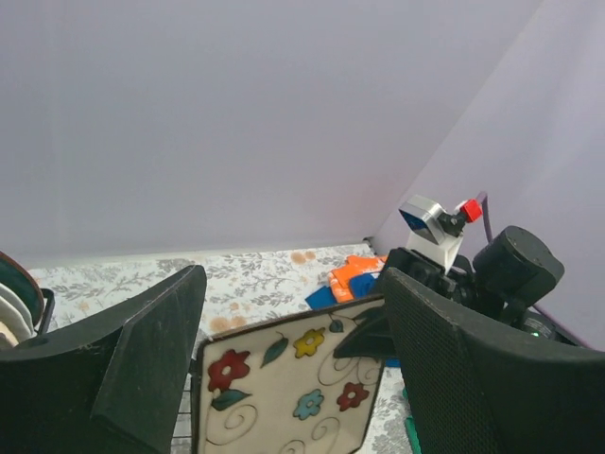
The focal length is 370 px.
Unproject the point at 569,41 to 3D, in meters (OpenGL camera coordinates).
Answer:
(0.508, 0.350, -0.678)

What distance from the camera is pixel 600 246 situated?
649 mm

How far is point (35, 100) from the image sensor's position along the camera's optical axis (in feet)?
1.709

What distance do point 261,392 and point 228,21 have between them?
1.628 feet

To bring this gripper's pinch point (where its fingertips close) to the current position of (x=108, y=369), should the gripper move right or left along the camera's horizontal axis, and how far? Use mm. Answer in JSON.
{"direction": "left", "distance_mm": 37}

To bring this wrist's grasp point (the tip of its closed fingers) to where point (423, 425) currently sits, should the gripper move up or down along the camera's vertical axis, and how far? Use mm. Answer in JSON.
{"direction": "down", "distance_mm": 36}

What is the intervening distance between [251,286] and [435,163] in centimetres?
55.7

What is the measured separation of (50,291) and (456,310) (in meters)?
0.463

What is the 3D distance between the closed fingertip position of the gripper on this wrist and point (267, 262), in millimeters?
766

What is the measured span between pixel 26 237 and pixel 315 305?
59.2 cm

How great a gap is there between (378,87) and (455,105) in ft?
0.781

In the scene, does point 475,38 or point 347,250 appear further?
point 347,250

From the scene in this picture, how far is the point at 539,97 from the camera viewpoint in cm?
72.6

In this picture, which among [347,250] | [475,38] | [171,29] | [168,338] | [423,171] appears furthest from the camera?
[347,250]

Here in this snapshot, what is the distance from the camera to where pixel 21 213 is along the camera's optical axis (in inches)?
24.99

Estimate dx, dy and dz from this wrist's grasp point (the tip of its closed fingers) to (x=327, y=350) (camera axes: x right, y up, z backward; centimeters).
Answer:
(3.2, -9.6, -20.1)

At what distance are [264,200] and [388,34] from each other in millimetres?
412

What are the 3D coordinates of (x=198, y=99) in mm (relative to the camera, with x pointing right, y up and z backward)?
(-160, 215, -609)

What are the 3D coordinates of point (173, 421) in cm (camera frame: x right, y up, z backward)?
(-3.8, -6.0, -11.5)

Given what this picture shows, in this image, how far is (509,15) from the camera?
0.713 meters

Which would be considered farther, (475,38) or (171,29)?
(475,38)

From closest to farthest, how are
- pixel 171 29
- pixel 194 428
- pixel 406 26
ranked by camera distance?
pixel 194 428 → pixel 171 29 → pixel 406 26

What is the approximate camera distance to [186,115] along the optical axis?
623mm

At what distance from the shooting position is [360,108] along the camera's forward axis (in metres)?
0.750

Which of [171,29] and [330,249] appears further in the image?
[330,249]

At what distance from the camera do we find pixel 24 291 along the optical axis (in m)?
0.328

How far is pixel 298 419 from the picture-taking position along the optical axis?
0.359 metres
